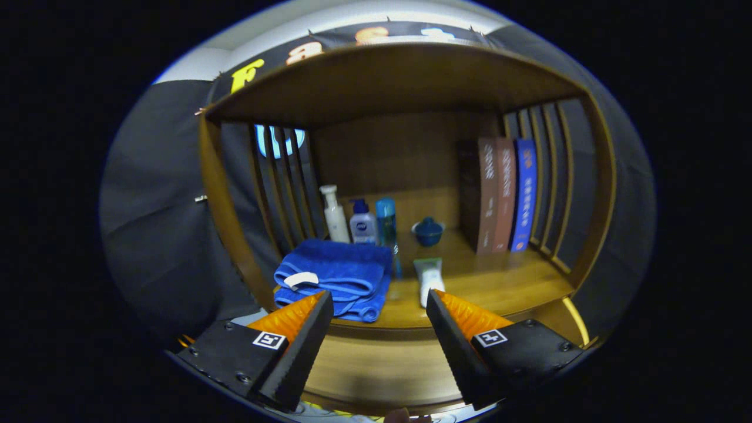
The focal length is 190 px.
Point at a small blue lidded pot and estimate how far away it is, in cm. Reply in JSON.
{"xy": [427, 230], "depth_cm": 41.3}
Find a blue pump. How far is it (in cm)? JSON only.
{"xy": [363, 222], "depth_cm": 42.4}
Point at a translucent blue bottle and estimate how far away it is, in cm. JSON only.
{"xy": [386, 220], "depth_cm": 38.1}
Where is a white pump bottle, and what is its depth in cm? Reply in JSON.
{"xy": [334, 215], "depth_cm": 40.9}
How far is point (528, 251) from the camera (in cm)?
32.9
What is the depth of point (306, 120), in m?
0.360
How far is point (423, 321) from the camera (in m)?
0.224
